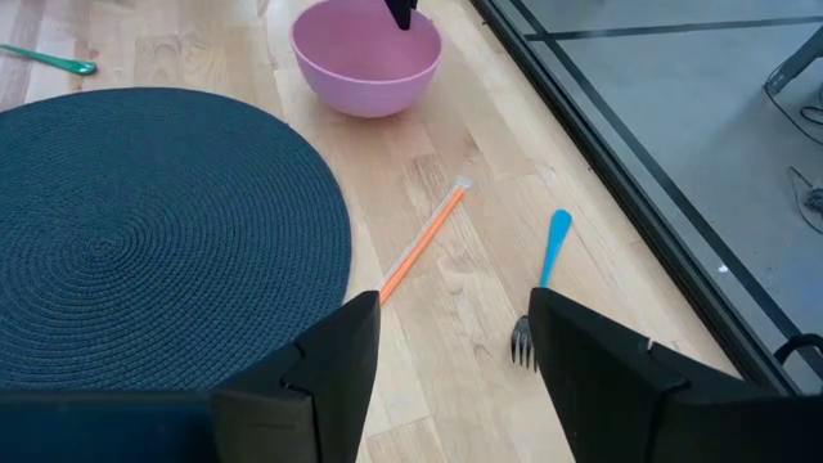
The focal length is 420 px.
<question>After going 55 cm forward, am I still short of the straw at pixel 422,242? Yes or no?</question>
<answer>No</answer>
<question>What side-to-side motion aligns the claw with the straw at pixel 422,242, in cm?</question>
<answer>0.3 cm to the left</answer>
